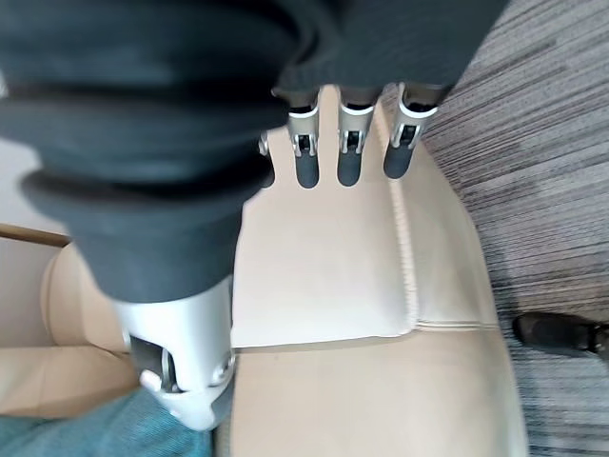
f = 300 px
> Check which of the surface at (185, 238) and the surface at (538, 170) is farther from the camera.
The surface at (538, 170), by depth.
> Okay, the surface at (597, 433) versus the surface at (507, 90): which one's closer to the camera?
the surface at (597, 433)
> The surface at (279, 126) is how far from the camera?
The depth is 3 inches.
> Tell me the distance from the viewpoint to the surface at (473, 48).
Roughly 3 inches from the viewpoint.
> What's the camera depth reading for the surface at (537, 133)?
24 inches or so.
